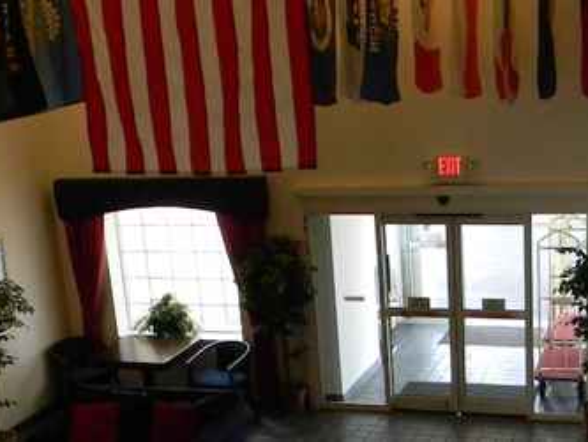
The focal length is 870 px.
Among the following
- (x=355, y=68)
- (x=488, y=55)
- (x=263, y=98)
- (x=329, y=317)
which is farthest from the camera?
(x=329, y=317)

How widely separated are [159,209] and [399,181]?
2920 millimetres

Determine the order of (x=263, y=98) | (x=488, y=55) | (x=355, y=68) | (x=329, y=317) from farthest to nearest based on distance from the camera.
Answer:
(x=329, y=317) > (x=488, y=55) > (x=355, y=68) > (x=263, y=98)

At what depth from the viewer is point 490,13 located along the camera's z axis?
7597 mm

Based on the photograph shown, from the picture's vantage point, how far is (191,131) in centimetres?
533

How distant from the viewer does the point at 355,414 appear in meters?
9.37

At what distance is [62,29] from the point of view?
514 centimetres

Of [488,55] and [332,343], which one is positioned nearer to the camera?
[488,55]

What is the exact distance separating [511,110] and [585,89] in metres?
1.00

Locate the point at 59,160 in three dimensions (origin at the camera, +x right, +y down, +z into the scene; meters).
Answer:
(-2.59, -0.68, 10.01)

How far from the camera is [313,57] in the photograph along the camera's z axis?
572 centimetres

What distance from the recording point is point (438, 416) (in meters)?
9.09

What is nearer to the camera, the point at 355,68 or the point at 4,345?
the point at 355,68

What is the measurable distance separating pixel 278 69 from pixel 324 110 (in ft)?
12.2

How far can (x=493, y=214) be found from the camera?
8401 mm

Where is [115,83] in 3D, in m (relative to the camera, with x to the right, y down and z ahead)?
(-1.06, -0.82, 5.35)

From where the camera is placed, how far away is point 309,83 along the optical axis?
519 cm

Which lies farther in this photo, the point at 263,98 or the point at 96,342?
the point at 96,342

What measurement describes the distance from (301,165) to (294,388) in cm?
486

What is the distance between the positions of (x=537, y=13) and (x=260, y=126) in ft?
10.1

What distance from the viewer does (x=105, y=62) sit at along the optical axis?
5325mm

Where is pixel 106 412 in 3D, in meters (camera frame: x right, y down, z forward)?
(-1.75, 1.81, 8.42)

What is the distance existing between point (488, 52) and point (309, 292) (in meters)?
3.09
